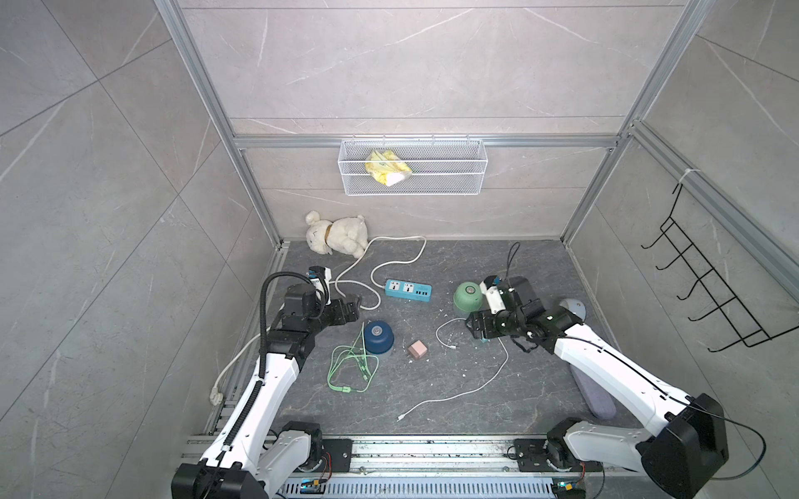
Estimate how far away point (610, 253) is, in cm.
103.1
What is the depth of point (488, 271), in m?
1.131
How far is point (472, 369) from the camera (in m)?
0.895
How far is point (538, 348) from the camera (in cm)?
94.0
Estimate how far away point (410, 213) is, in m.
1.174
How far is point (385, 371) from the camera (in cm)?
89.4
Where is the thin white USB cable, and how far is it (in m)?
(501, 342), 0.946 m
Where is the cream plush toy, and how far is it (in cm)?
(352, 240), 110.7 cm
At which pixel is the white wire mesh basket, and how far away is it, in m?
(437, 163), 0.928 m
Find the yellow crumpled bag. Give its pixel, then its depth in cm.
(386, 166), 86.5 cm
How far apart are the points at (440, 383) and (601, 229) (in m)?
0.760
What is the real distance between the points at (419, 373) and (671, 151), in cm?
88.2
